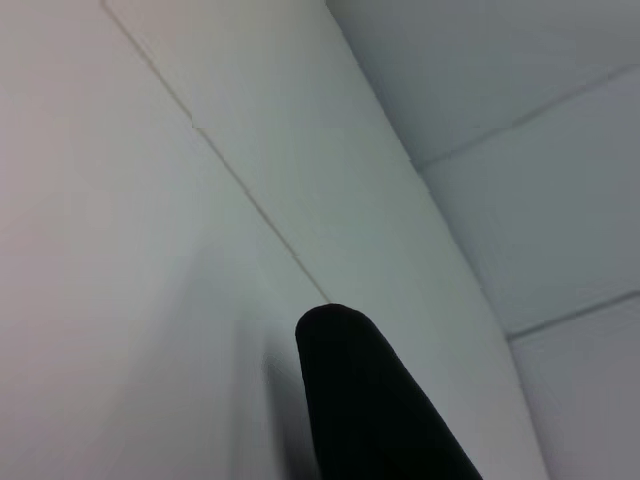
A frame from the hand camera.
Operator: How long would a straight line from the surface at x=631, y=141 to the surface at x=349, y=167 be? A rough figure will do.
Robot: 58 centimeters
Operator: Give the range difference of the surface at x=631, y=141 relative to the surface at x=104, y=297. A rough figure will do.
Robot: 73 centimeters
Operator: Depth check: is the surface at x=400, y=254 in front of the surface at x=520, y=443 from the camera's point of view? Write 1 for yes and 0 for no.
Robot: 1
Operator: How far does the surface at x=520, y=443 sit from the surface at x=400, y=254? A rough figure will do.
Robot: 34 centimeters
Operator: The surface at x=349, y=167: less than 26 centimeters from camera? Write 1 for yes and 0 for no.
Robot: 0
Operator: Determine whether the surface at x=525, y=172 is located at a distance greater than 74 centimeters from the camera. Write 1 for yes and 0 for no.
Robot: 1
